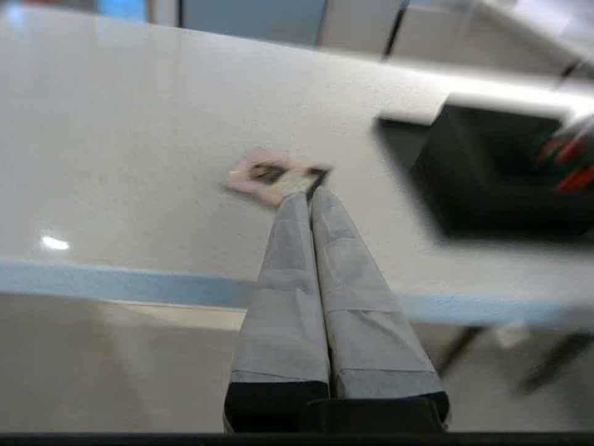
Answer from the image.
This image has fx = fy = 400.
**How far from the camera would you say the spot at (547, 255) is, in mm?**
424

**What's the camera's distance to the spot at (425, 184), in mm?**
463

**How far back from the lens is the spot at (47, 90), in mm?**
461

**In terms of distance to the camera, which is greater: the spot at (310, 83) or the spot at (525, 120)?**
spot at (310, 83)

